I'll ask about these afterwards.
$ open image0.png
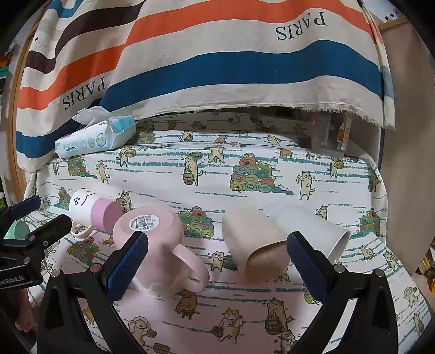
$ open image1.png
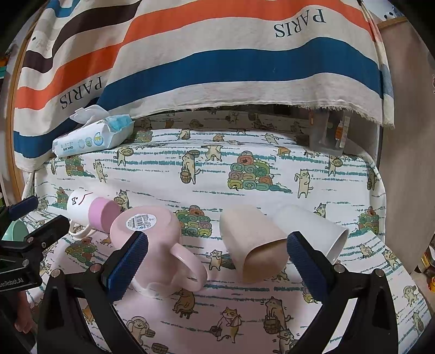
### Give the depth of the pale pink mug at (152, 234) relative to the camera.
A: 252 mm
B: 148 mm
B

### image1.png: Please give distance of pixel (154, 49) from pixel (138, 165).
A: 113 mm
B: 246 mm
B

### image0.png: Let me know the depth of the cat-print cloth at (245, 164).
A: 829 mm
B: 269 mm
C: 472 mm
B

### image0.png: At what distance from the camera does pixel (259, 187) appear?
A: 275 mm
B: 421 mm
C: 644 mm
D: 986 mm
A

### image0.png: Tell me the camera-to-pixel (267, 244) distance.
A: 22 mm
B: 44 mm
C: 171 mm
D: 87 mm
C

